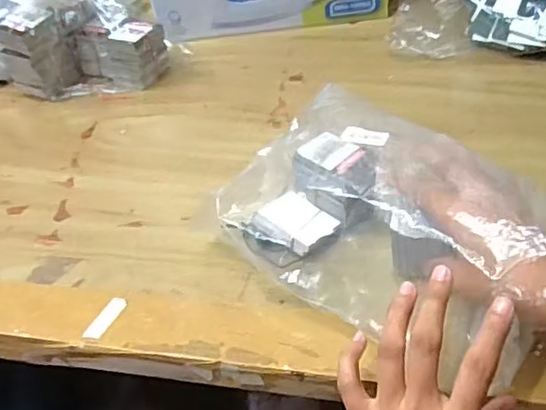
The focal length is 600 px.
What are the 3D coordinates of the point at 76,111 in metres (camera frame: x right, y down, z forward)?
(-0.197, -0.094, 0.626)

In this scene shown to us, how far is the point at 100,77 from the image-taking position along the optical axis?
2.188 feet

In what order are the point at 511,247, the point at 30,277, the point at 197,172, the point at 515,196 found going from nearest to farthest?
the point at 511,247
the point at 515,196
the point at 30,277
the point at 197,172

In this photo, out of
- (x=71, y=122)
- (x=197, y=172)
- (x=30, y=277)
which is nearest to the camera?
(x=30, y=277)

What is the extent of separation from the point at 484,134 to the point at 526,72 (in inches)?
4.80

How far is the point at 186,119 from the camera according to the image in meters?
0.60

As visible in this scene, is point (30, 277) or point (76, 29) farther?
point (76, 29)

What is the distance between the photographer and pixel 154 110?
0.61 meters

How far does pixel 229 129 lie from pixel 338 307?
10.16 inches

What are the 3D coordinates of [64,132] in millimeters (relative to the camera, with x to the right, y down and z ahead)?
(-198, -69, 594)

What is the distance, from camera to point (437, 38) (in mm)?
633

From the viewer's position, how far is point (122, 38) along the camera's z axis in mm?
626

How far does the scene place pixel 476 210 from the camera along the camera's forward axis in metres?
0.33

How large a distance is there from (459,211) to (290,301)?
5.21 inches

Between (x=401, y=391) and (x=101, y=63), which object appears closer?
(x=401, y=391)

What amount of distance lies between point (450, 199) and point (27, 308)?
0.971 ft

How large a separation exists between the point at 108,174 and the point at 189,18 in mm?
251

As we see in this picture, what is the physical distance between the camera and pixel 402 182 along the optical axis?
14.57 inches

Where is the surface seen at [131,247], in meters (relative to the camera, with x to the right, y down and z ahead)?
(-0.106, 0.033, 0.464)

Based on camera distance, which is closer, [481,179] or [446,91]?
[481,179]

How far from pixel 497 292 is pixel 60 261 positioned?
31.8cm

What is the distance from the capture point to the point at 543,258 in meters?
0.30

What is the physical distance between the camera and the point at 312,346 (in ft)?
1.23
